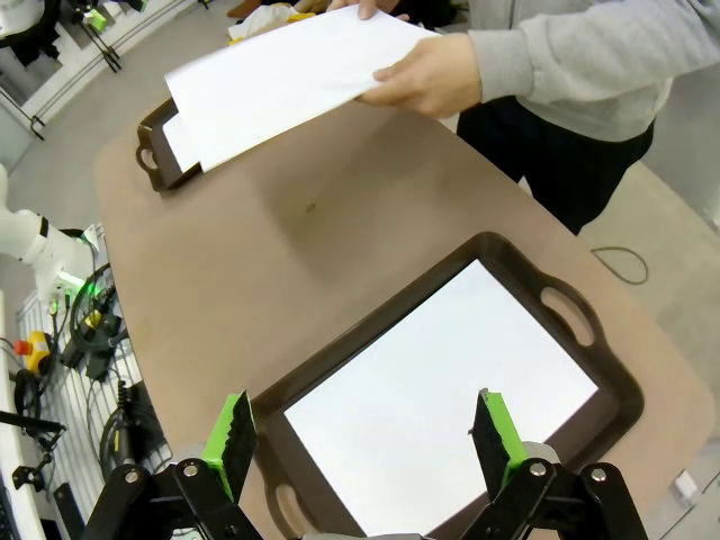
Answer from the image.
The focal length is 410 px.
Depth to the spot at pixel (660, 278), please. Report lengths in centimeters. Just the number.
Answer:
120.7
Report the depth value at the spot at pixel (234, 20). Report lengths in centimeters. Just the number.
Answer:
265.6
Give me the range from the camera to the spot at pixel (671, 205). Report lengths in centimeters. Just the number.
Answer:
129.3
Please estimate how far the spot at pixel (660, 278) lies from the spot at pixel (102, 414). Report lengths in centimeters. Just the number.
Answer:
174.0
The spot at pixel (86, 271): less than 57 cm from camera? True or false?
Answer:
false
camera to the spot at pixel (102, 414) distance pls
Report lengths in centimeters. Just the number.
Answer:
69.3
